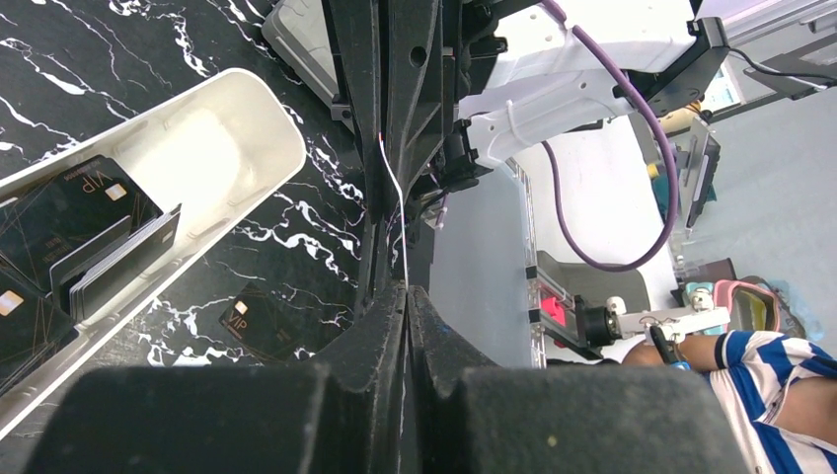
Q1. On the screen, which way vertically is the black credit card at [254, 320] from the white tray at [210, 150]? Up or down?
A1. down

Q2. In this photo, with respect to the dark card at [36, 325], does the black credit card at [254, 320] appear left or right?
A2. right

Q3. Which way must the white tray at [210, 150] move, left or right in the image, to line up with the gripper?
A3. right

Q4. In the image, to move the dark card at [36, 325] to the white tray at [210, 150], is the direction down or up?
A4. up

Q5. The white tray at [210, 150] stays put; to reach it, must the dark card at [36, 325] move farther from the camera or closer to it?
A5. farther

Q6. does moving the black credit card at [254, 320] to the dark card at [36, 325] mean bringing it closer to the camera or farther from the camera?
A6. closer

